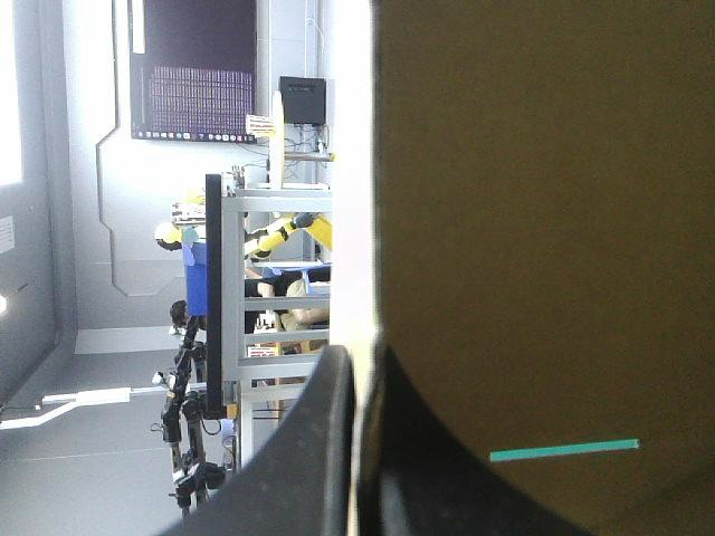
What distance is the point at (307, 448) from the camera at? It's 7.8 centimeters away.
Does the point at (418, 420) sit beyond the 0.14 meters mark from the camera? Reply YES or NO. NO.
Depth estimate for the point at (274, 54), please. I'd estimate 489.8 centimeters.
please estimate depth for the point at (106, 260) Roughly 494.2 centimeters from the viewpoint.
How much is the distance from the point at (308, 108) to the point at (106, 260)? approx 225.3 centimeters
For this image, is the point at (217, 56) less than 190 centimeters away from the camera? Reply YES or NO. NO.
